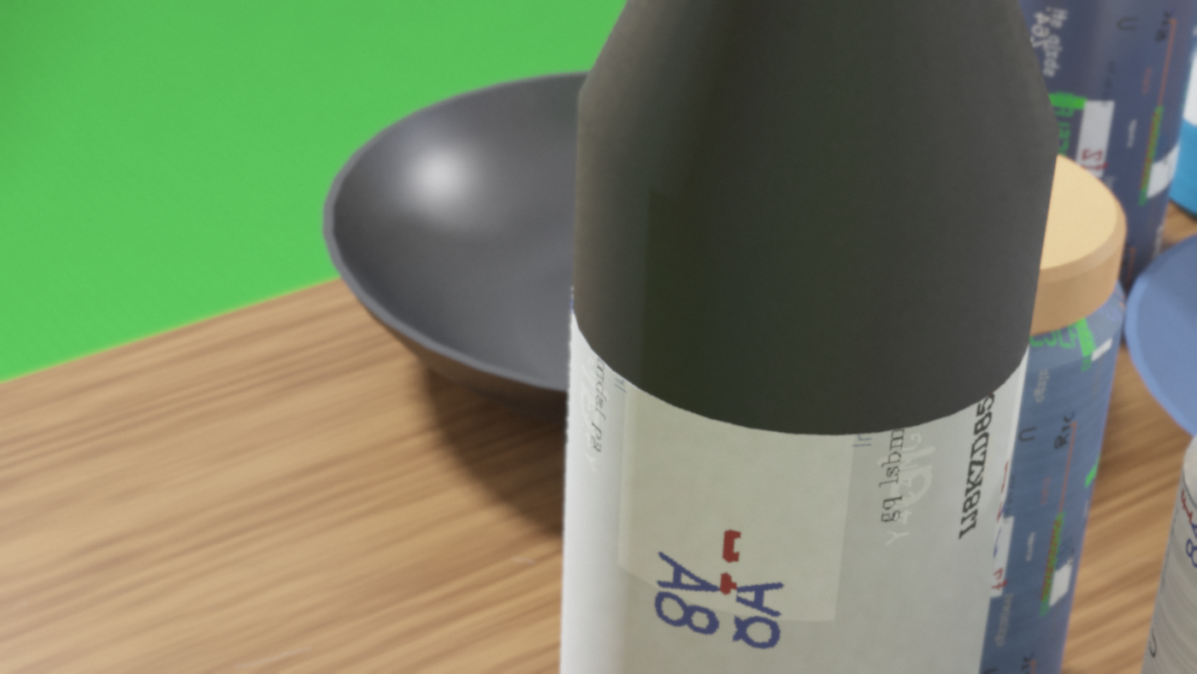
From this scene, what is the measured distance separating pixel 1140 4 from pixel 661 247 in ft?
1.021

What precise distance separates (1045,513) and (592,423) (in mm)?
128

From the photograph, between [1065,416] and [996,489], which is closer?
[996,489]

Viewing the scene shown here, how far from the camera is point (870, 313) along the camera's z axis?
13.47 inches

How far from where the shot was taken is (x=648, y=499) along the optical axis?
14.61 inches

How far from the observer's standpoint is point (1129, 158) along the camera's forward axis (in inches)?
25.31

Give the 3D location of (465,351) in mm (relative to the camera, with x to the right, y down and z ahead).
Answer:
(-36, 4, 634)

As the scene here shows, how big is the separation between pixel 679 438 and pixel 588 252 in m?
0.033

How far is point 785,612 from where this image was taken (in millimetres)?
372

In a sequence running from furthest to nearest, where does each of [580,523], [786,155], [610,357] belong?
[580,523] → [610,357] → [786,155]

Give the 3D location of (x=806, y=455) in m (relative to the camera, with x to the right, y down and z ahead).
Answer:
(0.032, 0.018, 0.355)

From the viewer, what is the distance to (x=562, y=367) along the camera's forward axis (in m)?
0.635

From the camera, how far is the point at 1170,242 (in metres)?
0.713

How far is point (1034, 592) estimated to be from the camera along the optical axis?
1.565 ft

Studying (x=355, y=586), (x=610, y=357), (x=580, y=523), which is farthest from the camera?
(x=355, y=586)

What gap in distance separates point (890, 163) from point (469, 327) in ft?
1.068

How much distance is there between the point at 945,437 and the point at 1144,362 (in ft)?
0.869

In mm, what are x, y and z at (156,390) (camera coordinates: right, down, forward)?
(-120, 14, 626)

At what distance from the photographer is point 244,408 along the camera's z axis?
620 millimetres

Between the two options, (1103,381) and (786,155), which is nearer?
(786,155)

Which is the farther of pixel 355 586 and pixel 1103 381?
pixel 355 586

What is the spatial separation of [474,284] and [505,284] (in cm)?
1.0

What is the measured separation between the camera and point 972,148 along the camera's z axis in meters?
0.338
